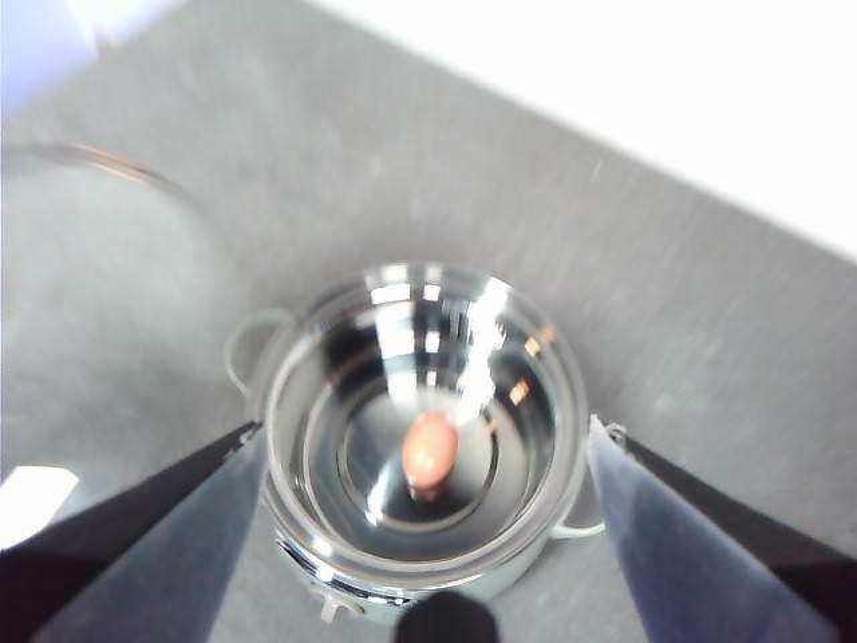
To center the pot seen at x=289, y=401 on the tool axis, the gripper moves 4.3 in left and 5.7 in down.
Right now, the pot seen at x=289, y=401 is 13.1 in from the gripper tips.
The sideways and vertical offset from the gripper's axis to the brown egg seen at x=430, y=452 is 0.2 in left and 7.7 in down.
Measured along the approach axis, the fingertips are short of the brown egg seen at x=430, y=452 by 11.3 in.
